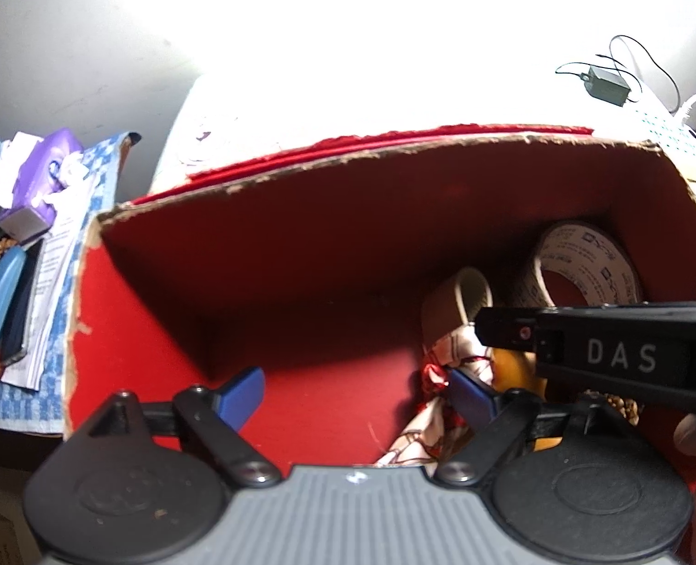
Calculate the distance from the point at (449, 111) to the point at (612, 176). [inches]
Roughly 8.8 inches in a straight line.

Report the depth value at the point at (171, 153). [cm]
It's about 34.0 centimeters away.

